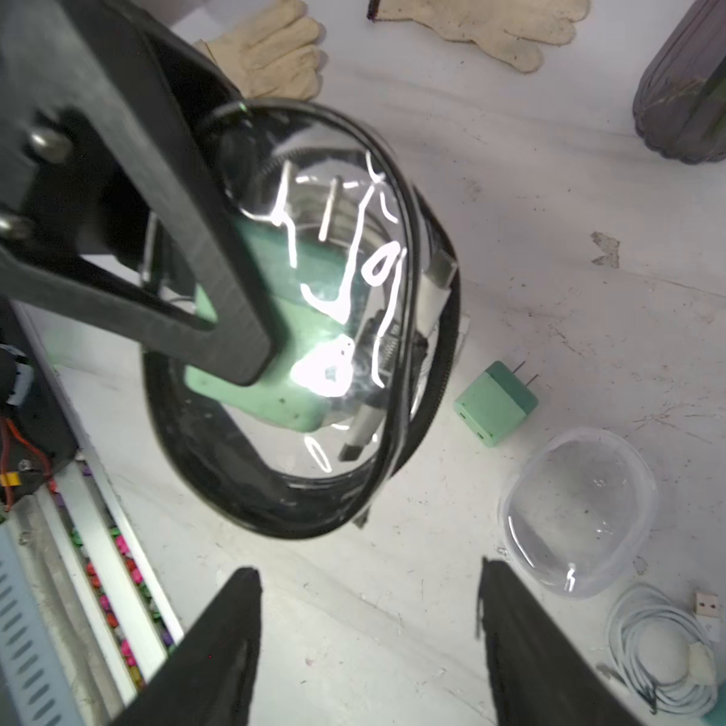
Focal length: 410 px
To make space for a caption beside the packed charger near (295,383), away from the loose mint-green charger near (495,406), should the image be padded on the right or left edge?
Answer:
left
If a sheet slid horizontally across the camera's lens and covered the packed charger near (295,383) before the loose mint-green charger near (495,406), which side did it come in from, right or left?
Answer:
left
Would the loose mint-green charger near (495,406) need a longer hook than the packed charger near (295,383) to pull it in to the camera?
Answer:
yes
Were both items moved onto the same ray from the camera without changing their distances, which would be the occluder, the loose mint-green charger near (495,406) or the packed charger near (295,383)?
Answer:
the packed charger
